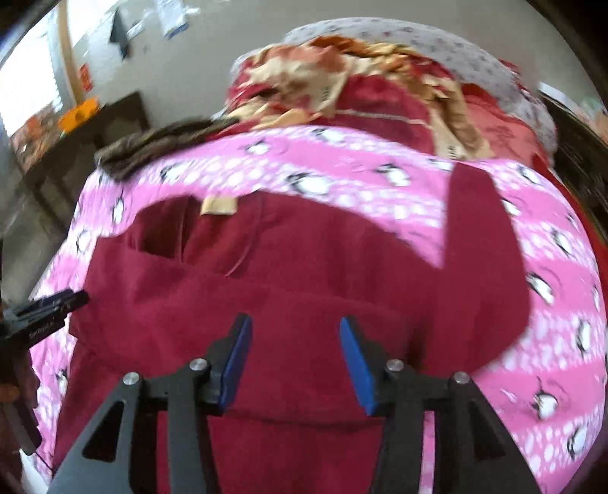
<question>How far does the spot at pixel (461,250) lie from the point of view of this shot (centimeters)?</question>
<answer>17.0cm</answer>
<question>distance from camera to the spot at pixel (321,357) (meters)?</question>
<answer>0.147m</answer>
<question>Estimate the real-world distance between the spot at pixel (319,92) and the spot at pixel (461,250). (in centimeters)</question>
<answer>53.4cm</answer>
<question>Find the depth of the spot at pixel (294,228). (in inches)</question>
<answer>7.9in</answer>
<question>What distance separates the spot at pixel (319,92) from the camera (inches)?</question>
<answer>19.1in</answer>
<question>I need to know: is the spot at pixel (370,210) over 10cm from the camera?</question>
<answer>yes</answer>
